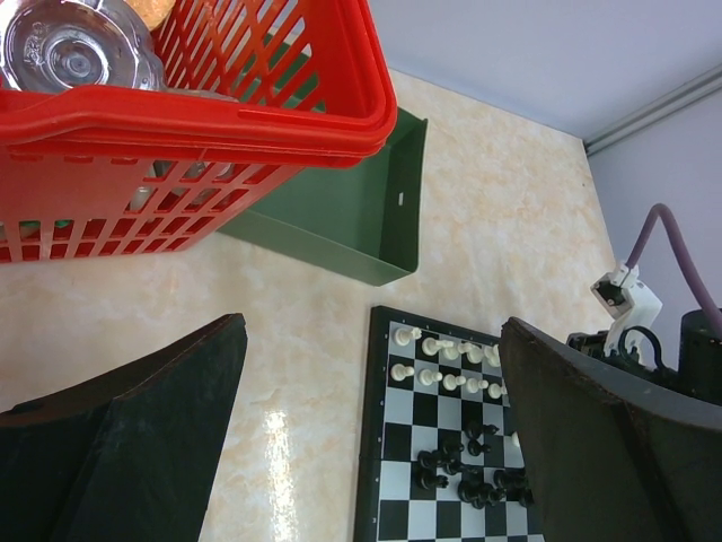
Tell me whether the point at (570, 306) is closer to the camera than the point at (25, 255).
no
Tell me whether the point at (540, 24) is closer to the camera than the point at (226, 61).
no
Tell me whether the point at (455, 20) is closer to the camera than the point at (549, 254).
yes
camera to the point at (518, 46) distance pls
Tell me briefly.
About 58.1 cm.
